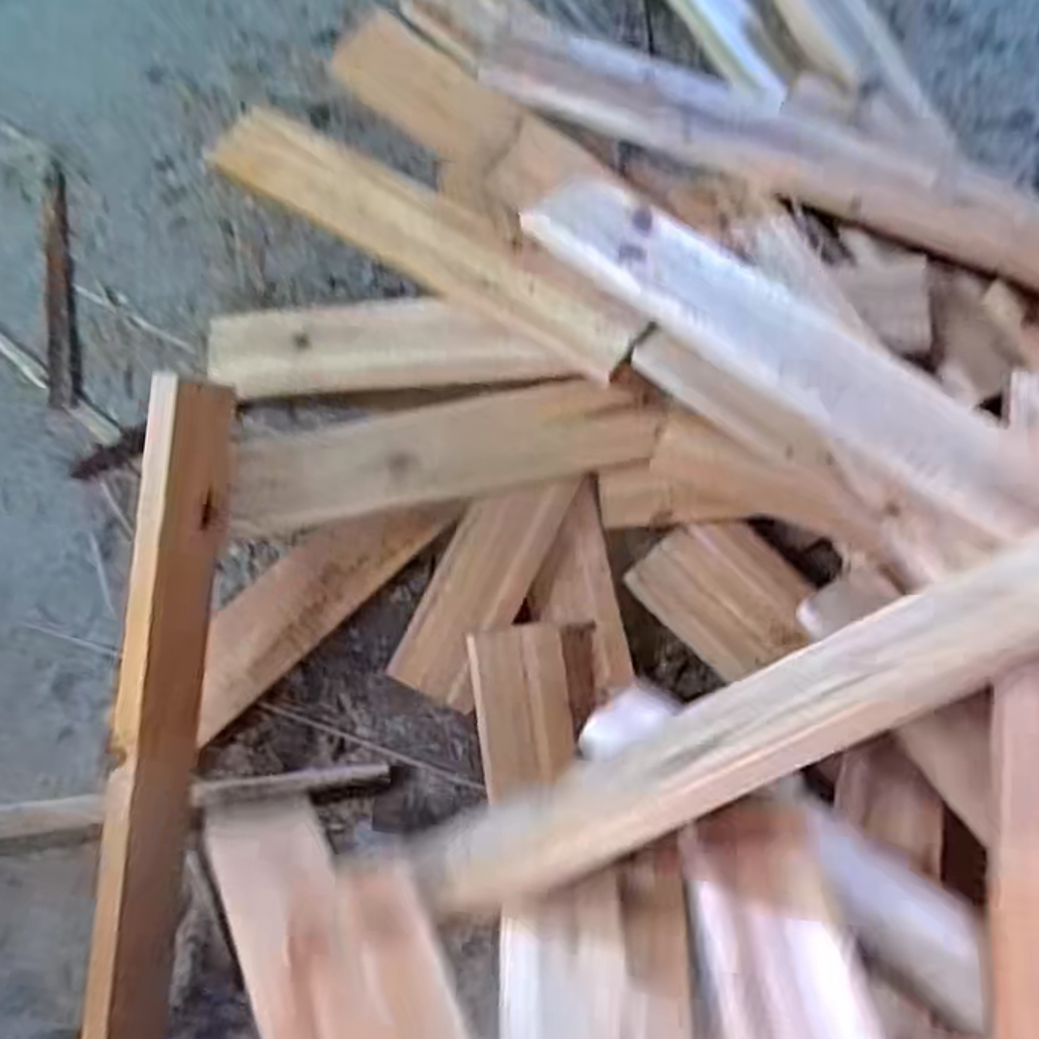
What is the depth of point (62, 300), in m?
0.71
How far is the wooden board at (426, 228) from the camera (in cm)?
67.6
